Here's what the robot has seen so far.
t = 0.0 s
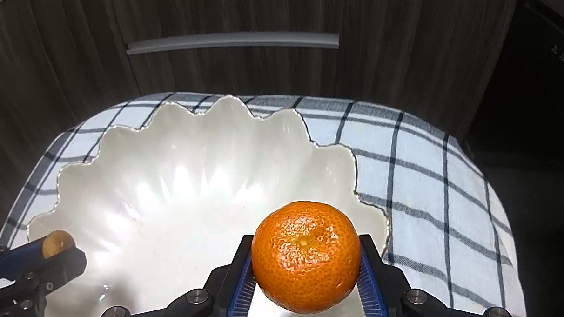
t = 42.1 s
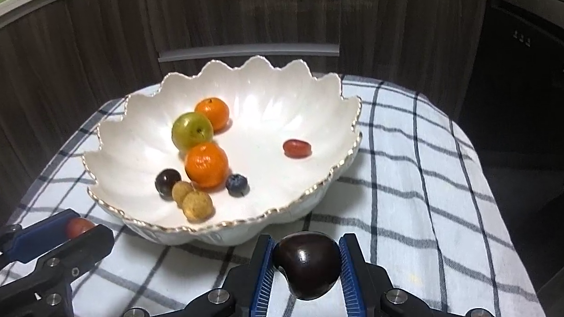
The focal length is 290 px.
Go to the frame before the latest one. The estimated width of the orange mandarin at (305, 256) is 3.9 cm.
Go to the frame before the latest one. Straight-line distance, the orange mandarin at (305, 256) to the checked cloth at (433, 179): 21.9 cm.
